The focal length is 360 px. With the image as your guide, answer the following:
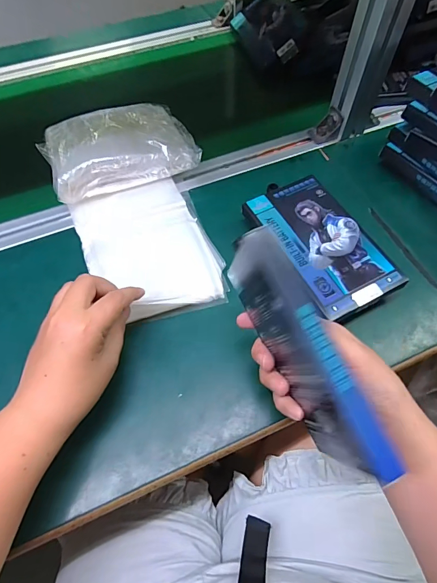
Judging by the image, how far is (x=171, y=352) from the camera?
1.152ft

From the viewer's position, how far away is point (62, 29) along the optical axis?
0.645 m

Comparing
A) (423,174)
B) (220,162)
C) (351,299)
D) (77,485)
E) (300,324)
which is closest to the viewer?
(300,324)

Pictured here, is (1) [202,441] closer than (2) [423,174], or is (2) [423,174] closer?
(1) [202,441]

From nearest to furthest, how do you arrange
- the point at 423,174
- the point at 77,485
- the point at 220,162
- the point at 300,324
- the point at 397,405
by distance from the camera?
the point at 300,324 < the point at 397,405 < the point at 77,485 < the point at 423,174 < the point at 220,162

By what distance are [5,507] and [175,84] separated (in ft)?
2.509

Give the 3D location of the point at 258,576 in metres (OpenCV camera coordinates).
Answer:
(0.036, 0.253, 0.317)

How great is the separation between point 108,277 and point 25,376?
13.2 cm

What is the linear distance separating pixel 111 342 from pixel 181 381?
78 millimetres

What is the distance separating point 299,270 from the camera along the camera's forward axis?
357 mm

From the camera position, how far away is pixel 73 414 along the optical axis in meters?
0.272

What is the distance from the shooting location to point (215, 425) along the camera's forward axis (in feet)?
1.046

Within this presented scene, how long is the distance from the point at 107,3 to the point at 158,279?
0.601 m

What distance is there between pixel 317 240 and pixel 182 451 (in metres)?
0.242

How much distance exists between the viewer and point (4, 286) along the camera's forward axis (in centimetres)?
40.4

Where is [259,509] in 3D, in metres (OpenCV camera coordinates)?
(0.048, 0.255, 0.417)

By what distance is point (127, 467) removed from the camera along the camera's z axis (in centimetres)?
30.6

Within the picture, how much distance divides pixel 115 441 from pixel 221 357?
0.121 meters

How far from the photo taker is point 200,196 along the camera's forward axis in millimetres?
455

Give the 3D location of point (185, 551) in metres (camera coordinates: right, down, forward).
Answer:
(-0.036, 0.287, 0.394)

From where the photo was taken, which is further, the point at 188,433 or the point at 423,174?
the point at 423,174

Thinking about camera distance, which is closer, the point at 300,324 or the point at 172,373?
the point at 300,324

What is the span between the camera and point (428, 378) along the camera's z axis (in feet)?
2.630
